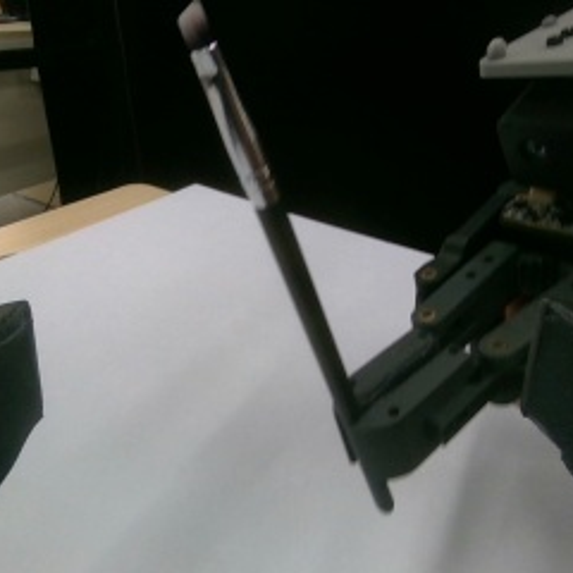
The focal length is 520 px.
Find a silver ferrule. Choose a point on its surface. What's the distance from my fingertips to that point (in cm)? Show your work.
Where the fingertips would meet: at (271, 321), depth ≈ 11.4 cm
Silver ferrule: at (239, 137), depth ≈ 9.7 cm
Forward = object depth - fingertip depth = 9.7 - 11.4 = -1.7 cm
Right of the fingertips ≈ -0.7 cm
Down from the fingertips ≈ -3.5 cm
Total distance = √(forward² + right² + down²) = √((-1.7)² + (-0.7)² + (-3.5)²) = 4.0 cm
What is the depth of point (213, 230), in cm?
53.1
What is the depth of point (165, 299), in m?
0.41
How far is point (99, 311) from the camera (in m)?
0.39
